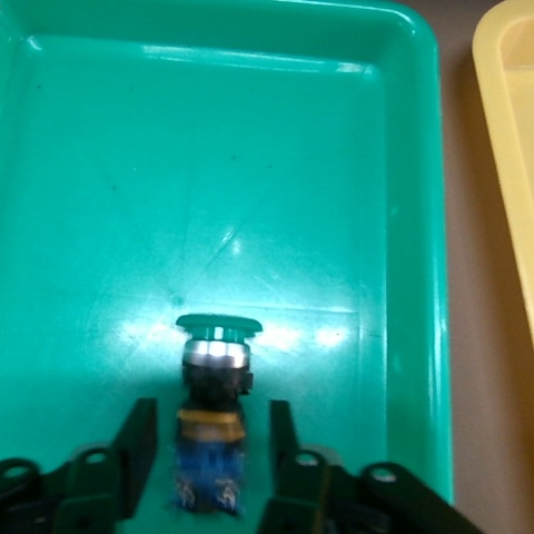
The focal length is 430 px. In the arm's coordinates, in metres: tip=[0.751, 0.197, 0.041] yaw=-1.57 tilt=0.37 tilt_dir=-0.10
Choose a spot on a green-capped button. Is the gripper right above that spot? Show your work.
Green-capped button: at (218, 345)
Going straight down, the gripper lands at: (214, 425)
Error right in the image ≈ 0.002 m
Error up in the image ≈ 0.031 m
Image right, in the arm's axes = (cos(yaw), sin(yaw)) = (cos(-1.57), sin(-1.57)) = (0.001, -1.000)
Image up, in the arm's axes = (-sin(yaw), cos(yaw)) = (1.000, 0.001)
Move = error right × image right + error up × image up = 0.002 × (0.001, -1.000) + 0.031 × (1.000, 0.001) = (0.031, -0.002) m
Goal = tip + move = (0.751, 0.197) + (0.031, -0.002) = (0.782, 0.195) m
Length of the move = √(0.031² + (-0.002)²) = 0.031 m
Lined up (within 0.02 m)? 0.031 ≥ 0.02, so no
